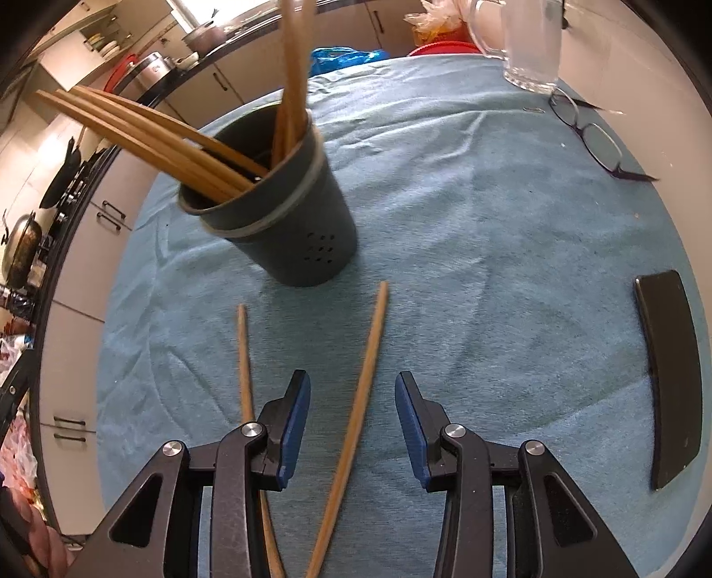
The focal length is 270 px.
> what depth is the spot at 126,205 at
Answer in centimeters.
76.1
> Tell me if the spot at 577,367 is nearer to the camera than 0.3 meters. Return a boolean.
true
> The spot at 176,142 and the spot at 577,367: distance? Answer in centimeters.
26.6
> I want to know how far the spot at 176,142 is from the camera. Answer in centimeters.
10.6
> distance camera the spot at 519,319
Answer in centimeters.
14.2
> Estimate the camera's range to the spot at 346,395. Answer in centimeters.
15.8
